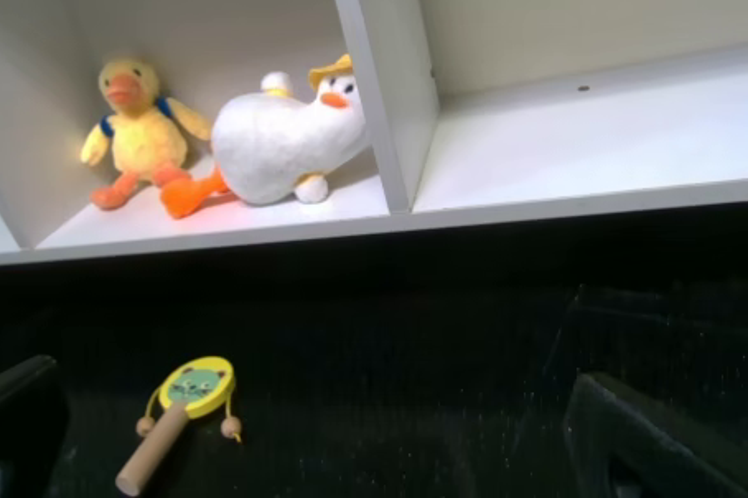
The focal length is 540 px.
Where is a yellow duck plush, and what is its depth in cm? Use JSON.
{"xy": [140, 129], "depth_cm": 46.9}
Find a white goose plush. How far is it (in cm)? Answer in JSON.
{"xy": [284, 137], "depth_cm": 35.0}
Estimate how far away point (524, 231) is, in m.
0.417
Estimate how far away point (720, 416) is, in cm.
24.8
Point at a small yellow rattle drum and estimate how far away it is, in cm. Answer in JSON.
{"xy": [196, 389], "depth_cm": 34.2}
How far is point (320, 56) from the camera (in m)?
0.460
